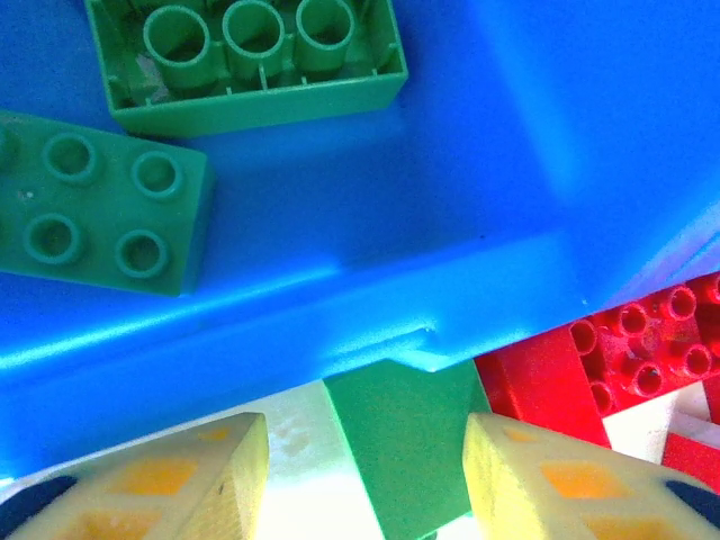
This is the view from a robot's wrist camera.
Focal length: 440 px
In this picture, how far from the camera is the spot at [358, 214]?
=> approximately 12.0 cm
How far do you reckon the spot at [50, 284] is from the spot at [308, 174]?
=> approximately 6.8 cm
Taking depth into account, what's the distance between the spot at [7, 276] and the spot at [358, 214]?
=> approximately 8.5 cm
